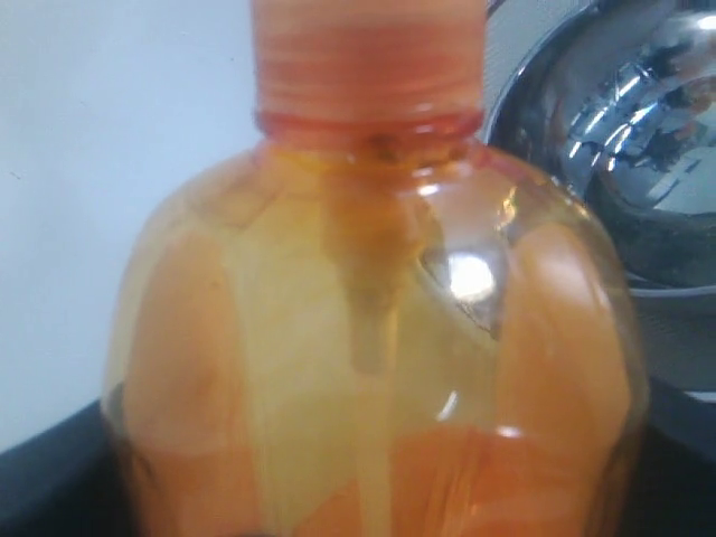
Prompt: Depth of the spot at (76, 323) from the viewer in mm? Use a full sentence.
Response: In camera coordinates, the spot at (76, 323) has a depth of 419 mm.

Prompt: I want the one farther from the camera, the spot at (35, 387) or the spot at (101, 140). Use a full sentence.
Response: Of the two, the spot at (35, 387) and the spot at (101, 140), the farther is the spot at (35, 387).

Prompt: Please verify whether the lens is less than 180 mm from the spot at (35, 346).
Response: no

Prompt: How far away from the viewer does the spot at (27, 367) sit in mm? Use a full sentence.
Response: Seen from the camera, the spot at (27, 367) lies at a depth of 416 mm.

